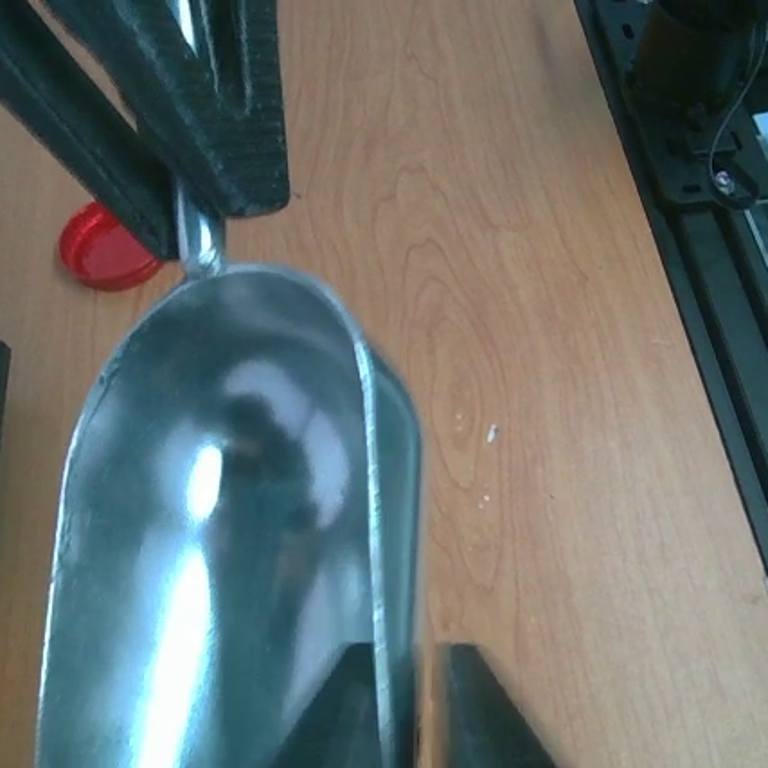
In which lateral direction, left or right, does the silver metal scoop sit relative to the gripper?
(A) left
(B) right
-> (A)
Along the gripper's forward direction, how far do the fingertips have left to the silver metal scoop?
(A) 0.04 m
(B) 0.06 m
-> (A)
